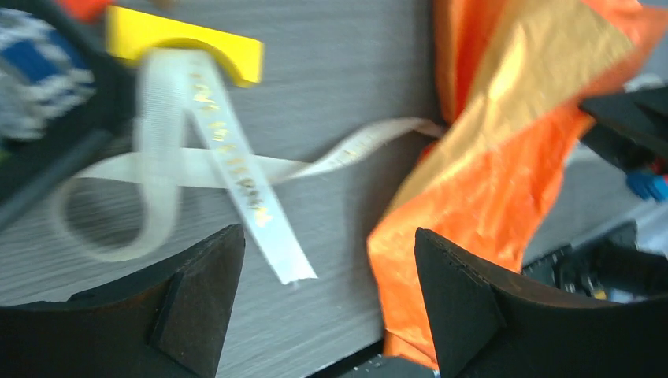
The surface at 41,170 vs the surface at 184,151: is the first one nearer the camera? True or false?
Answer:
true
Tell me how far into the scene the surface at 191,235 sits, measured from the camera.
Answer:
approximately 219mm
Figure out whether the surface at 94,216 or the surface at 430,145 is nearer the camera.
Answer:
the surface at 94,216
